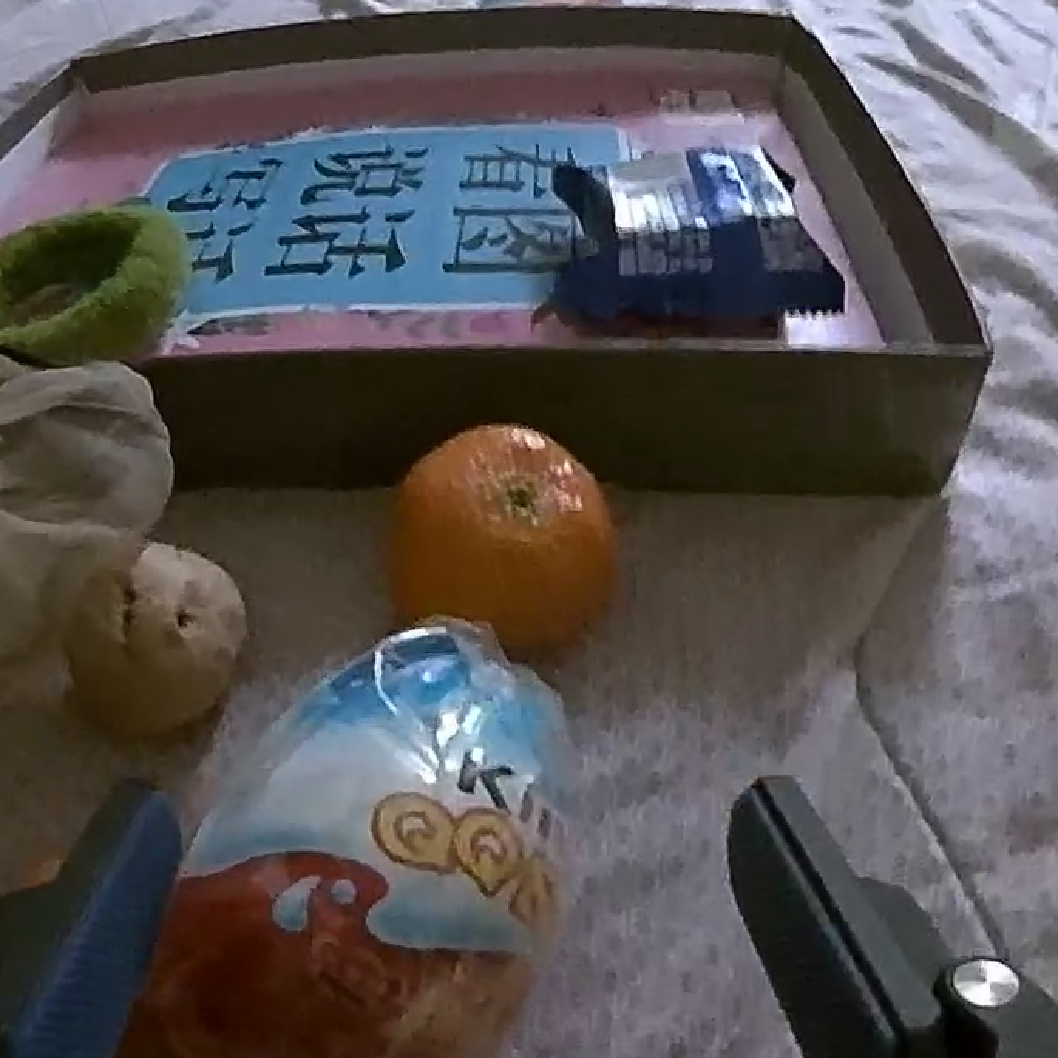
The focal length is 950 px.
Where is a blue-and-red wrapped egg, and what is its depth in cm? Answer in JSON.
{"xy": [379, 885], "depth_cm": 10.2}
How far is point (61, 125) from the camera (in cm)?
34.5
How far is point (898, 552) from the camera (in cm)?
17.8
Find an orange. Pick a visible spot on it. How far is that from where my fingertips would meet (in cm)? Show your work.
Where the fingertips would meet: at (469, 808), depth ~ 12.9 cm
Orange: at (504, 533), depth ~ 15.4 cm
Ahead = object depth - fingertip depth = 15.4 - 12.9 = 2.5 cm
Right of the fingertips ~ 0.6 cm
Down from the fingertips ~ -3.9 cm
Distance = sqrt(ahead**2 + right**2 + down**2) = sqrt(2.5**2 + 0.6**2 + (-3.9)**2) = 4.7 cm
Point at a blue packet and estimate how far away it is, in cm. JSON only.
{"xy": [705, 237], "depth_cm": 20.2}
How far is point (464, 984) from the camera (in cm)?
10.3
